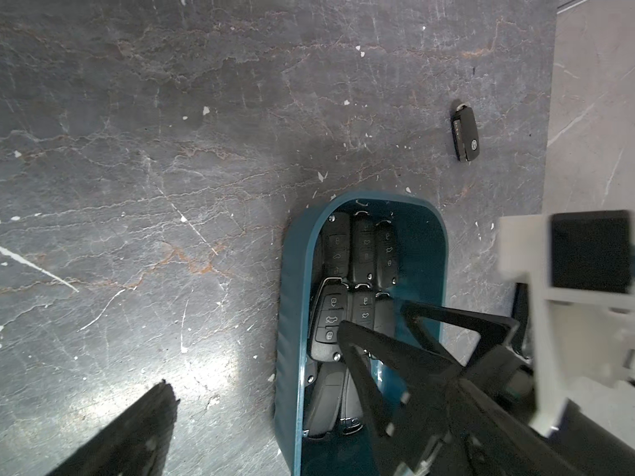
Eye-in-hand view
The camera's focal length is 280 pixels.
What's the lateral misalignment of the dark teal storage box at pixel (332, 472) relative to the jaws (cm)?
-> right 2.0 cm
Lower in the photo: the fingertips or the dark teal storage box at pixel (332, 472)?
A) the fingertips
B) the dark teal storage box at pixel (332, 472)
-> B)
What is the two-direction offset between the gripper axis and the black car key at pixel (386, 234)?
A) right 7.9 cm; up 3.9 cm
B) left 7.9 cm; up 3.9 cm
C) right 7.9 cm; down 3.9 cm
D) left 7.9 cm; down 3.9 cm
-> C)
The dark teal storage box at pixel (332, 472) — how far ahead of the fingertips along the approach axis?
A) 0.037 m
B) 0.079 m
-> B)
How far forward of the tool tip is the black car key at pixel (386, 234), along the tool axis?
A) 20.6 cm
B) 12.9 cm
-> A)
